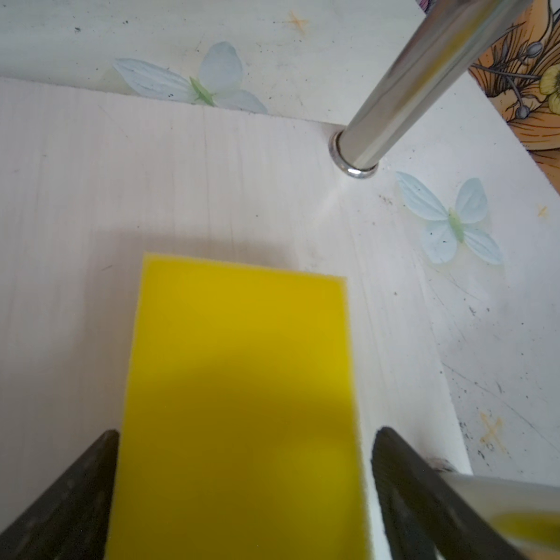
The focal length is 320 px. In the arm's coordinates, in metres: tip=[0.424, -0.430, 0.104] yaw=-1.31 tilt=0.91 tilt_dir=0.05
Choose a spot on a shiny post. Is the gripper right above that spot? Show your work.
Shiny post: pixel (410, 83)
Going straight down, the gripper lands at: (248, 452)
Offset right in the image ~ 0.061 m
Offset up in the image ~ 0.127 m
Image right, in the arm's axes = (cos(yaw), sin(yaw)) = (cos(-1.31), sin(-1.31)) = (0.258, -0.966)
Image up, in the arm's axes = (-sin(yaw), cos(yaw)) = (0.966, 0.258)
Move = offset right * image right + offset up * image up = 0.061 * (0.258, -0.966) + 0.127 * (0.966, 0.258) = (0.138, -0.026) m
New position = tip + move = (0.424, -0.430) + (0.138, -0.026) = (0.562, -0.456) m
Distance to move = sqrt(0.138**2 + (-0.026)**2) = 0.140 m
Lined up (within 0.02 m)? 0.140 >= 0.02, so no
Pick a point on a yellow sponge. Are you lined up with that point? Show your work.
Yellow sponge: pixel (240, 388)
Going straight down, the gripper lands at: (248, 452)
Offset right in the image ~ -0.006 m
Offset up in the image ~ 0.016 m
Image right, in the arm's axes = (cos(yaw), sin(yaw)) = (cos(-1.31), sin(-1.31)) = (0.258, -0.966)
Image up, in the arm's axes = (-sin(yaw), cos(yaw)) = (0.966, 0.258)
Move = offset right * image right + offset up * image up = -0.006 * (0.258, -0.966) + 0.016 * (0.966, 0.258) = (0.014, 0.010) m
New position = tip + move = (0.424, -0.430) + (0.014, 0.010) = (0.438, -0.420) m
Distance to move = sqrt(0.014**2 + 0.010**2) = 0.017 m
Lined up (within 0.02 m)? 0.017 < 0.02, so yes
